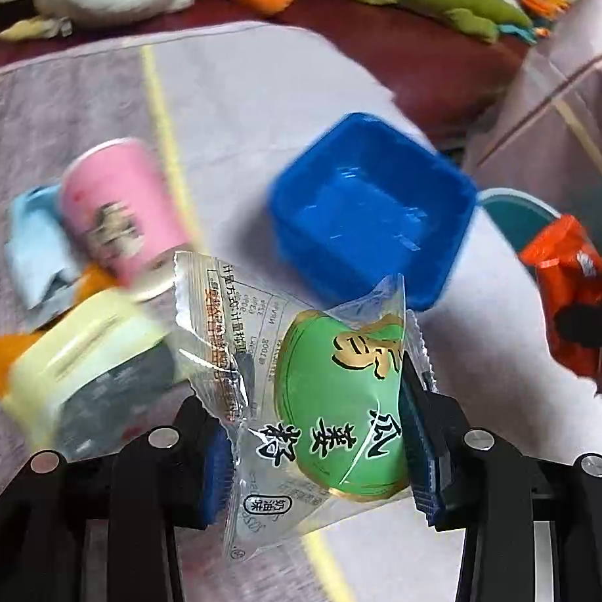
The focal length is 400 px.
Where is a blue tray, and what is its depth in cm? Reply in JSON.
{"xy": [368, 211], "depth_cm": 32.0}
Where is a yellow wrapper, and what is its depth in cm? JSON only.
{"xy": [87, 355], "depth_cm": 16.6}
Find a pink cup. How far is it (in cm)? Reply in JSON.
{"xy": [119, 218], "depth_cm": 20.7}
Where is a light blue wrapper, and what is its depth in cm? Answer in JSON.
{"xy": [34, 245], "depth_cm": 19.4}
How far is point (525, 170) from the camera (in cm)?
51.3
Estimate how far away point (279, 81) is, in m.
0.41
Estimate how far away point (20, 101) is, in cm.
31.4
